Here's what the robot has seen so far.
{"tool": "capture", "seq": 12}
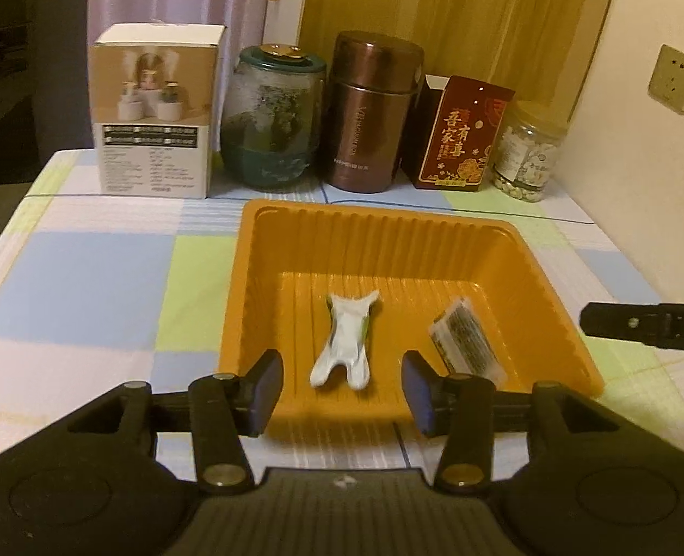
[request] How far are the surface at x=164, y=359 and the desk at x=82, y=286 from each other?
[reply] 12 centimetres
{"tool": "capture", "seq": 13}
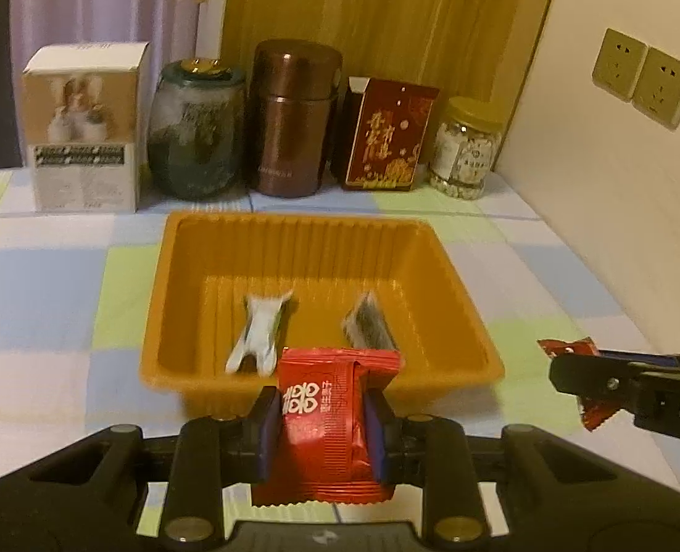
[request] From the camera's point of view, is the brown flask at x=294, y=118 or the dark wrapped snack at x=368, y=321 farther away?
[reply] the brown flask
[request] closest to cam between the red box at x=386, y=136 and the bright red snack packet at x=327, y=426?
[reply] the bright red snack packet
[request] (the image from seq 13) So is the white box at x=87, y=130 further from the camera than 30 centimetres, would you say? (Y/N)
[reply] Y
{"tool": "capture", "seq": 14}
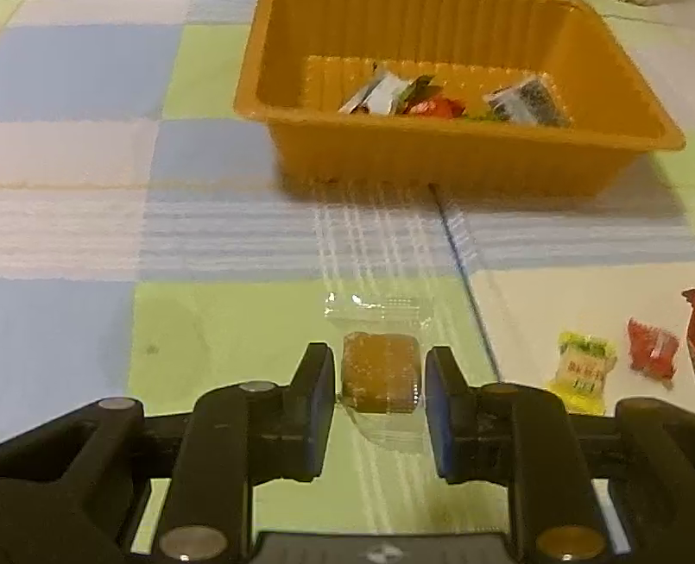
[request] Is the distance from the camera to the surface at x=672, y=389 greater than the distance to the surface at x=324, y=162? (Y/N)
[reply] N
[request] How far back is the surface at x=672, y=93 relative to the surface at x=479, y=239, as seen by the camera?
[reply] 15 centimetres
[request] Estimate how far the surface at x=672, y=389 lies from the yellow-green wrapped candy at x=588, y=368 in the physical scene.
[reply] 5 centimetres
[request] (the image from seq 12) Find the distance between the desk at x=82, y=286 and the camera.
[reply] 32 centimetres
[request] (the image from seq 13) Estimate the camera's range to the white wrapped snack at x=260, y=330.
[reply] 39 centimetres
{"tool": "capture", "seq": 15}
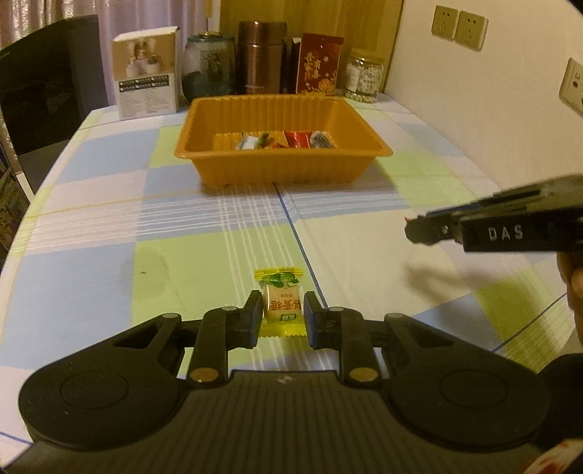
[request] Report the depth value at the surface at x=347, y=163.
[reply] 34 centimetres
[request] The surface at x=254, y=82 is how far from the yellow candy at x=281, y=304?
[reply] 55 centimetres
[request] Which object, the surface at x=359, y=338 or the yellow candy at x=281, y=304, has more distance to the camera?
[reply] the yellow candy at x=281, y=304
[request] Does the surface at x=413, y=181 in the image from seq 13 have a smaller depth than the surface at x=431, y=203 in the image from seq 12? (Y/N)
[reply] N
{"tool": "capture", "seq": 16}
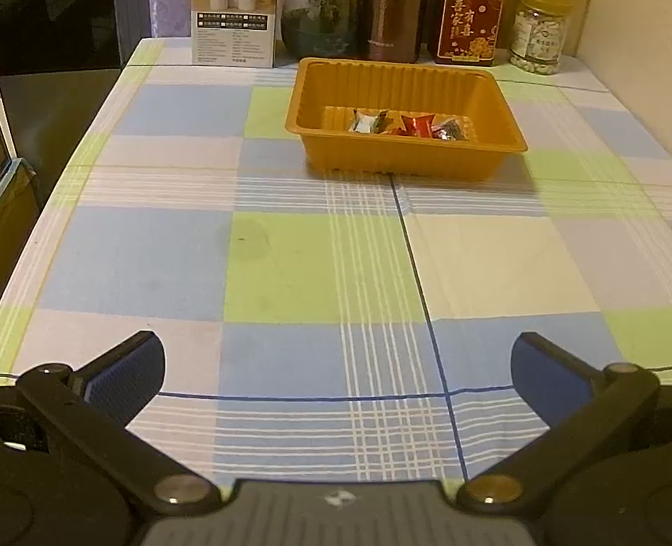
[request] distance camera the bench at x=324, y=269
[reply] 50 centimetres
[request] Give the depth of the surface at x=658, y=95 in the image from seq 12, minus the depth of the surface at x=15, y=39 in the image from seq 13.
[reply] -58 centimetres
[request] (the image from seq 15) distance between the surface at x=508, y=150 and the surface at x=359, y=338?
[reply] 58 centimetres
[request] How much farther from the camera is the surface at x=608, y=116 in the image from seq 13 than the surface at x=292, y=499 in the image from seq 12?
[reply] 50 centimetres
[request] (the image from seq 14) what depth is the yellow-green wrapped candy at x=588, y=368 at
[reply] 30 centimetres
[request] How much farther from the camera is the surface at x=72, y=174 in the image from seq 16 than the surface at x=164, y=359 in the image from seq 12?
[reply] 28 centimetres
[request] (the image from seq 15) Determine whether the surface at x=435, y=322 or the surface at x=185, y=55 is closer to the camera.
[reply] the surface at x=435, y=322
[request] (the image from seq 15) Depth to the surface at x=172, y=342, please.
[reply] 8 centimetres
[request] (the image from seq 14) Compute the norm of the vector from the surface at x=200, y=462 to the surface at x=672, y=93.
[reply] 58 centimetres
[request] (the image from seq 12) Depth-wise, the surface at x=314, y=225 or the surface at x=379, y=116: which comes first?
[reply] the surface at x=314, y=225
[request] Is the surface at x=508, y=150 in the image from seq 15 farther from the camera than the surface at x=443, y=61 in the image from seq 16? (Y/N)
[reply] N
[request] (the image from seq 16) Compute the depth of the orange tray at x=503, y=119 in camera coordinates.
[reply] 62 centimetres
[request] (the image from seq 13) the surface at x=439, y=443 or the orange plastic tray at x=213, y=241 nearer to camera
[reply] the surface at x=439, y=443
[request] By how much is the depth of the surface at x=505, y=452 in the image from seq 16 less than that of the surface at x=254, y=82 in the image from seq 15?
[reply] 18 centimetres
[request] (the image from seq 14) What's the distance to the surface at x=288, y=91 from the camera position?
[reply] 44 centimetres
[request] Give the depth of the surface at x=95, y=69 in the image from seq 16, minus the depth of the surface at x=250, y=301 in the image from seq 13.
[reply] 55 centimetres
